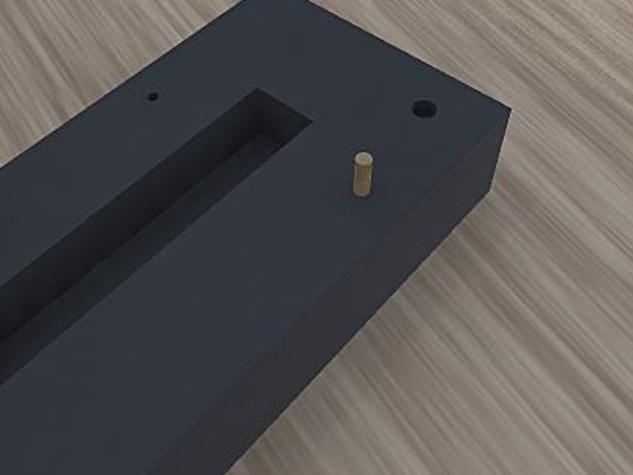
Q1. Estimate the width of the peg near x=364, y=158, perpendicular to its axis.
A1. approximately 0.5 cm

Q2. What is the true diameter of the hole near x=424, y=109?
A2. approximately 0.9 cm

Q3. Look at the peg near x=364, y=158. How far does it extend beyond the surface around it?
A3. approximately 1.5 cm

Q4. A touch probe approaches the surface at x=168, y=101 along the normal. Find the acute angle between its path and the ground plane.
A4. approximately 90°

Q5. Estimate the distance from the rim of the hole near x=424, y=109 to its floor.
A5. approximately 0.7 cm

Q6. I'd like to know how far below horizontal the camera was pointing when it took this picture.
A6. approximately 53°

